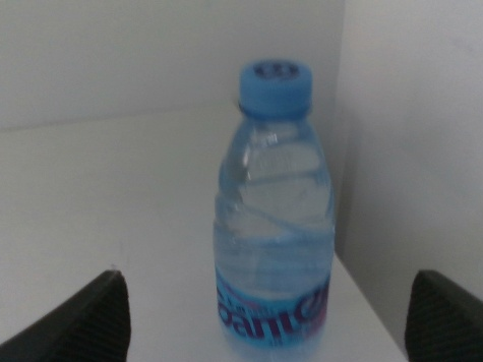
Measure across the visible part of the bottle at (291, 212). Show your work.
True size ≈ 5.6 cm
Edge pixels: (216, 212), (333, 212)
Size in the image = 333 - 216 = 117 px
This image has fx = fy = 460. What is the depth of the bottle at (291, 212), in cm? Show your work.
Distance from the camera = focal length * true size / size in the image = 460 * 5.6 / 117 = 22.0 cm
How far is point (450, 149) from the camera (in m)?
0.415
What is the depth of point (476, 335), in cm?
8.6
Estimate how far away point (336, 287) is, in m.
0.316
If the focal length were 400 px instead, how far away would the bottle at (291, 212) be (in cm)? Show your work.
Distance from the camera = focal length * true size / size in the image = 400 * 5.6 / 117 = 19.1 cm
